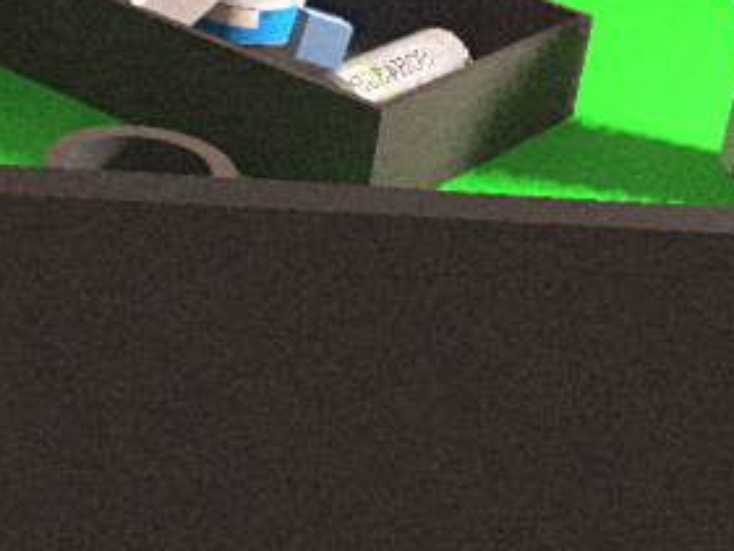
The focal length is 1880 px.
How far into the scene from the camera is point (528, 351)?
2.063 feet

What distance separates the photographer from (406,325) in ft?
2.019

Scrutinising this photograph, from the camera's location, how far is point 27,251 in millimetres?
579

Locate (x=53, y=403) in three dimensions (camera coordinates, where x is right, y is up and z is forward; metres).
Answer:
(-0.099, -0.040, 0.607)

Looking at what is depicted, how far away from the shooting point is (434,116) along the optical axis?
1.119m

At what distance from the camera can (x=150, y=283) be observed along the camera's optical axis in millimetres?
592

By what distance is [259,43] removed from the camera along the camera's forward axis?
4.278 feet

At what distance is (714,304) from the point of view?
63.3 centimetres

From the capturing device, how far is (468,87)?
1.142m

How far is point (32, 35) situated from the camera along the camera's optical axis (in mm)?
1197
